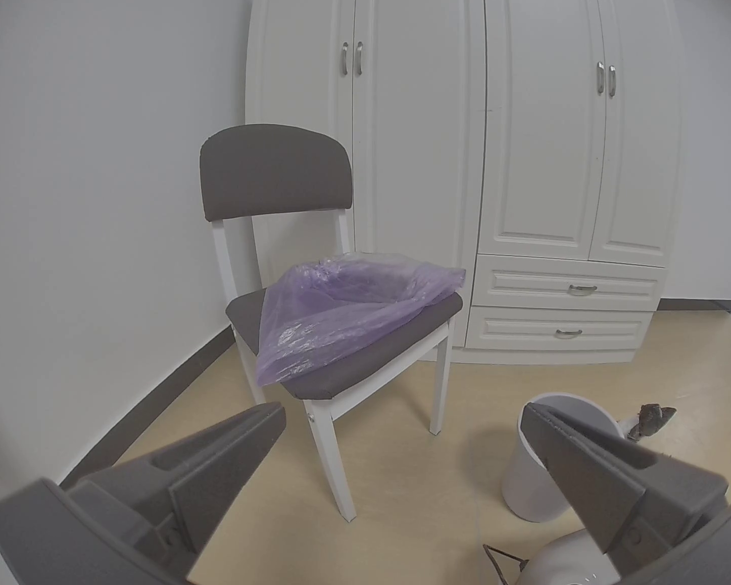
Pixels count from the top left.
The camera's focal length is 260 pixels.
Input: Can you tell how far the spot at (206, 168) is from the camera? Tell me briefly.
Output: 45.1 cm or so.
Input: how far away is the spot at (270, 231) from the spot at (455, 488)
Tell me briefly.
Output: Looks like 97.2 cm.
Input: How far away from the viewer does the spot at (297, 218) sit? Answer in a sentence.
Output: It's about 87.5 cm away.
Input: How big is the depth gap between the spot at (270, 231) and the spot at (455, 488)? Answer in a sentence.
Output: The spot at (270, 231) is farther by 39.2 cm.
